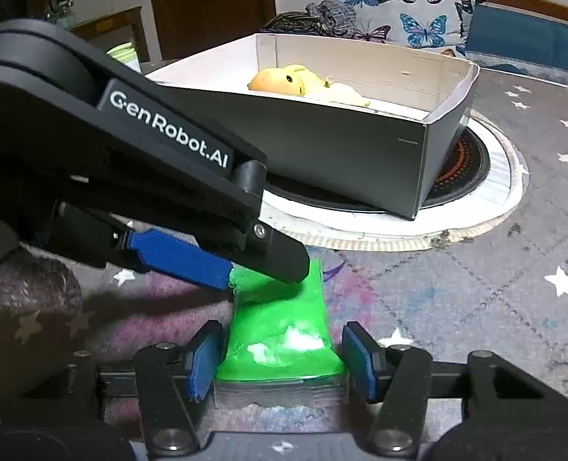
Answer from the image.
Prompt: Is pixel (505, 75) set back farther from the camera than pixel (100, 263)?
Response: Yes.

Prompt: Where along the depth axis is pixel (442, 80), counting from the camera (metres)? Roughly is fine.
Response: 0.34m.

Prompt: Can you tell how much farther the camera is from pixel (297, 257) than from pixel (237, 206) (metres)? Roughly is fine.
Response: 0.04m.

